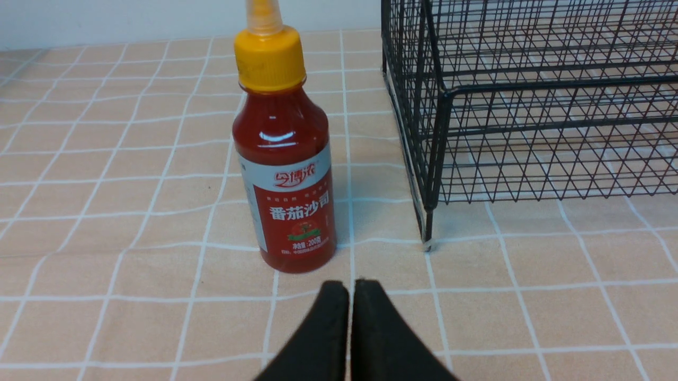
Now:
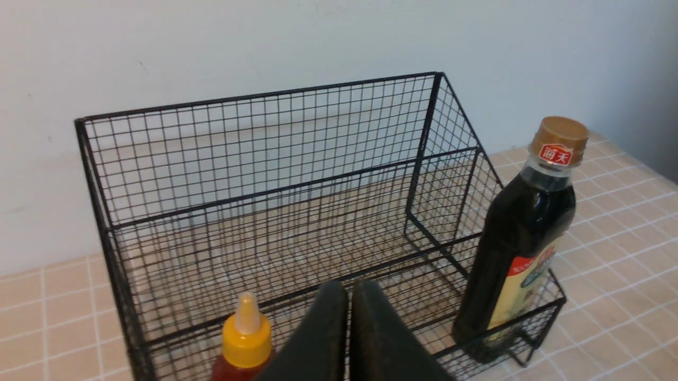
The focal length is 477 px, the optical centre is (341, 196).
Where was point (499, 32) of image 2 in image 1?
out of view
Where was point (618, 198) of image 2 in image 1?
out of view
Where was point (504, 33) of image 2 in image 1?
out of view
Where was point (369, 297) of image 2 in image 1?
on the gripper
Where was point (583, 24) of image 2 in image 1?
out of view
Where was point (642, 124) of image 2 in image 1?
out of view
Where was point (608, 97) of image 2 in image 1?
out of view
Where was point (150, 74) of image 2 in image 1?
out of view
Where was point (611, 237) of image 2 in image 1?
out of view
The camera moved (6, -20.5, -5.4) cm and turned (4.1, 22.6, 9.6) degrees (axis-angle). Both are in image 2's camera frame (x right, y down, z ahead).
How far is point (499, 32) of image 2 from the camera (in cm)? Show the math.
In image 1: out of view, so can't triangulate
Estimated depth ≈ 67.1 cm
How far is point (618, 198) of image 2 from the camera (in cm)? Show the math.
In image 1: out of view, so can't triangulate
Estimated depth ≈ 84.7 cm
